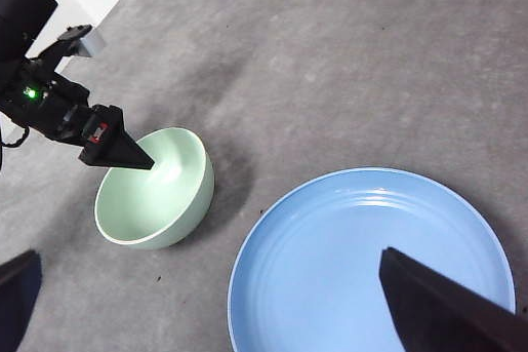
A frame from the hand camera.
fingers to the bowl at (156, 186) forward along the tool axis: 0.376 meters.
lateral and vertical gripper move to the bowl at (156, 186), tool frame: Left 0.062 meters; down 0.156 meters.
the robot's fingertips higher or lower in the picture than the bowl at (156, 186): Lower.
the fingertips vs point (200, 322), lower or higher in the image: Higher.
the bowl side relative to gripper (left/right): Left.
